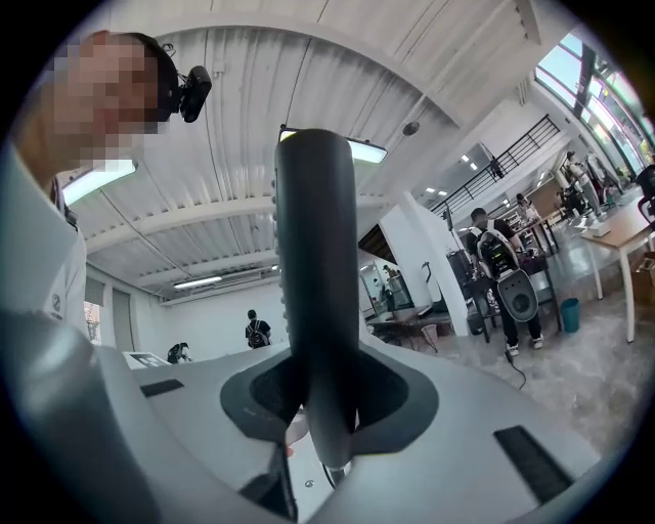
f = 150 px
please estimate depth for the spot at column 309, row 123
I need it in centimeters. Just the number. 117.4
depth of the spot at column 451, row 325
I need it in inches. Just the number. 80.8
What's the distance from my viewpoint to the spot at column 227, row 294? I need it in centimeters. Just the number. 390.5
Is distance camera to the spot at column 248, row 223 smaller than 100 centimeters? No.
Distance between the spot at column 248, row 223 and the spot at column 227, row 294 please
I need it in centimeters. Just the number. 275.3
